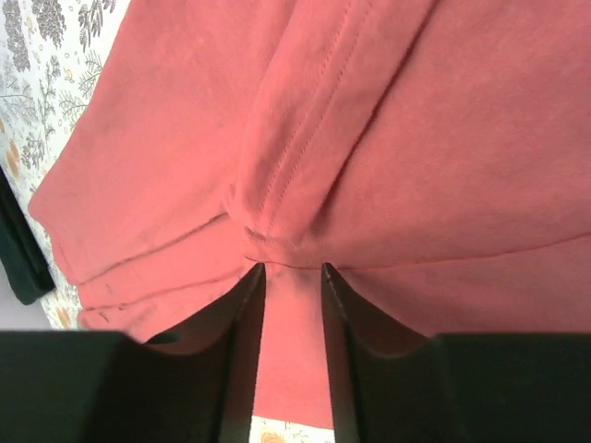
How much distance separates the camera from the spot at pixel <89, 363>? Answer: 1.3 inches
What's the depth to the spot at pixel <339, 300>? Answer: 4.0 inches
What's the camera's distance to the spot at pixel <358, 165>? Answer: 5.7 inches
